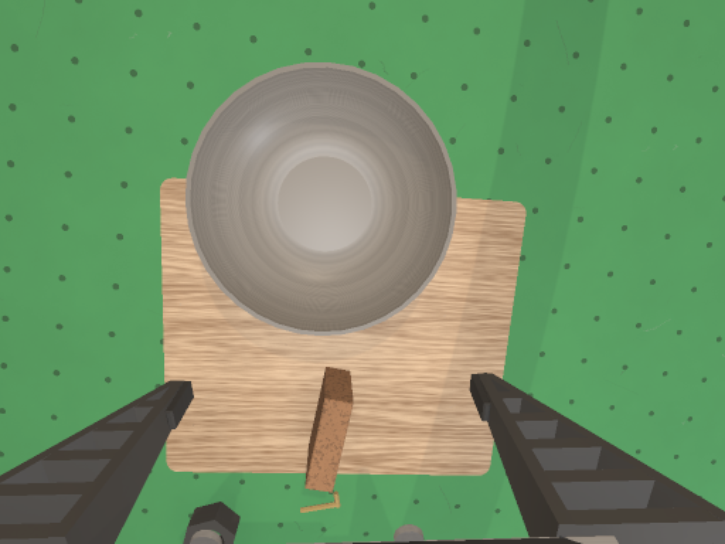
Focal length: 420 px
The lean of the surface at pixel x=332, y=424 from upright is 90°.
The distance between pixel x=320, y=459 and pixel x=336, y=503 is 9.3 cm.
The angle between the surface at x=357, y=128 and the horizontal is 34°.
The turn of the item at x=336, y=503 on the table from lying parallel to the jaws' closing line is 6°.
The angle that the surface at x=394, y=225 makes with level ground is 30°.
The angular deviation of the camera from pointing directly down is 12°.
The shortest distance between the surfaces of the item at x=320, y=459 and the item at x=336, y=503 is 4.1 cm.
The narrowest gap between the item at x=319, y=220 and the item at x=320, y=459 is 4.2 cm.
